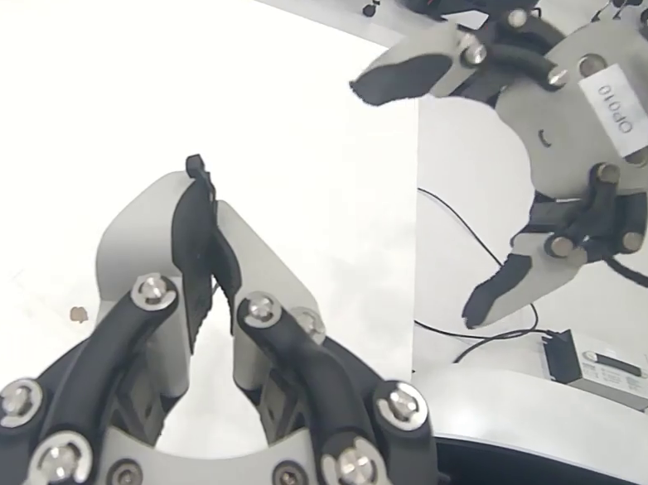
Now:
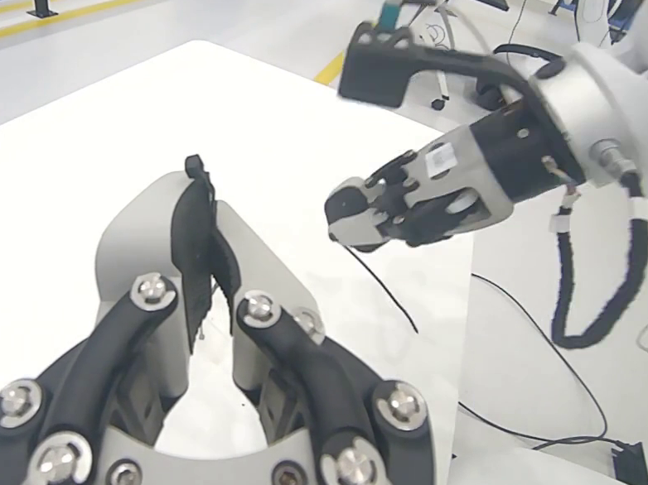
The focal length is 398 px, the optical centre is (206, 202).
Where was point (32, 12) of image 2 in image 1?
out of view
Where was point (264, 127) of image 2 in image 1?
[174, 56]
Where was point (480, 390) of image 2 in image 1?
[426, 302]
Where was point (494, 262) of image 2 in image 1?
[427, 171]
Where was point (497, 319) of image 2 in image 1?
[432, 226]
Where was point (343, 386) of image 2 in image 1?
on the gripper
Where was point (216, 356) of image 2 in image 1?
hidden
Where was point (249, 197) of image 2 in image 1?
[158, 150]
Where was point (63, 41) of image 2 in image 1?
out of view
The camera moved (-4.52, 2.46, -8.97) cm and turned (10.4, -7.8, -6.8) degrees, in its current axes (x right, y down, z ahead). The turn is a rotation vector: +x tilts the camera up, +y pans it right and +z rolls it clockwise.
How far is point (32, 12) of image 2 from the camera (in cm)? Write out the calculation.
Match in image 1: out of view, so can't triangulate
Depth by eye ≈ 238.7 cm
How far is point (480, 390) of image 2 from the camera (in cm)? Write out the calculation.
Match in image 1: (426, 302)
Lens distortion: too large to triangulate
Depth by eye ≈ 101.3 cm
